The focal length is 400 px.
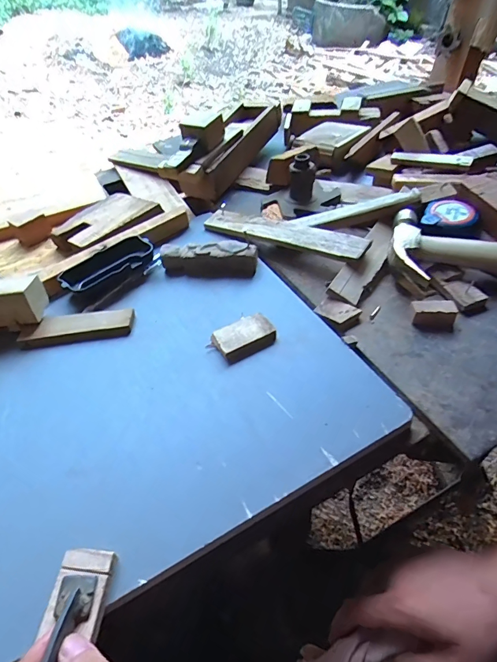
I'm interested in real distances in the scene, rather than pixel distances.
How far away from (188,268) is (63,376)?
0.182 m

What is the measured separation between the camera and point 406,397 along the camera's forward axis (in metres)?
0.347

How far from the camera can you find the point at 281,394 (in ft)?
1.156

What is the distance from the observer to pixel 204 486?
0.991 ft

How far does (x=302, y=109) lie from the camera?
0.744 metres

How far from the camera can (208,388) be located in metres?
0.360

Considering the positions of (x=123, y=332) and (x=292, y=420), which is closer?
(x=292, y=420)

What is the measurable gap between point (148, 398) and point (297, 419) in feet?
0.448

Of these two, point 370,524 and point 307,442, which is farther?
point 370,524

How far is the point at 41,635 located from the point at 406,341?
36.1 centimetres

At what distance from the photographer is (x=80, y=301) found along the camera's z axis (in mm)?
446

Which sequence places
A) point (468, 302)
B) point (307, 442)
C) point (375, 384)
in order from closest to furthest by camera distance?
point (307, 442), point (375, 384), point (468, 302)

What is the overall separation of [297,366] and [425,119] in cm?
49.6

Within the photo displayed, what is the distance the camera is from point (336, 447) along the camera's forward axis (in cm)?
31.3

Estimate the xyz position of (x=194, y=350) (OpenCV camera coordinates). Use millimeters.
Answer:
(-53, 20, 391)

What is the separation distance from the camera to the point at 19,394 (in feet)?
1.224

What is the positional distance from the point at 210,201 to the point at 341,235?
0.245 meters

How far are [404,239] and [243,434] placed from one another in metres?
0.279

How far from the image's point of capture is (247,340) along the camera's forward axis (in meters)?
0.386

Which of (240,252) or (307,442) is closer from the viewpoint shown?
(307,442)

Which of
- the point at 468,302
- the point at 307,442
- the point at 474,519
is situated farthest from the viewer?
the point at 474,519

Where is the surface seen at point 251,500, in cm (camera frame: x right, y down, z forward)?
(0.2, 12.5, 29.1)

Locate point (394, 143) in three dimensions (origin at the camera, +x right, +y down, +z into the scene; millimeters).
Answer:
(227, -292, 617)
